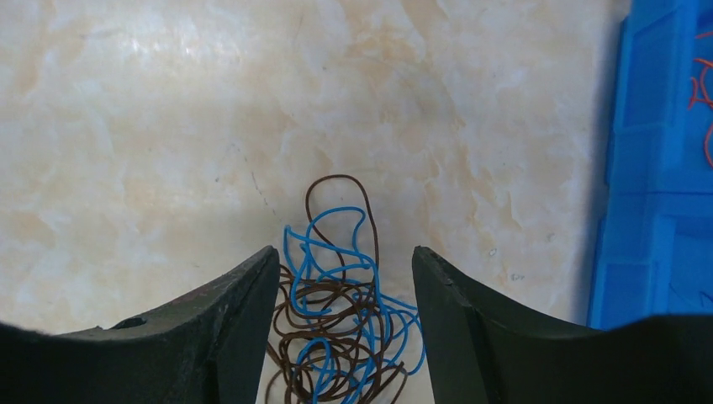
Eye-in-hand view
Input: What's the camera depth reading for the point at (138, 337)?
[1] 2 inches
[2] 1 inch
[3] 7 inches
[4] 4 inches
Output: [1]
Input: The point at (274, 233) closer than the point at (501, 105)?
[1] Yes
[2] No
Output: [1]
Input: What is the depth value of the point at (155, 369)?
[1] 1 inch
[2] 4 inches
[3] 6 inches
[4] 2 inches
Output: [4]
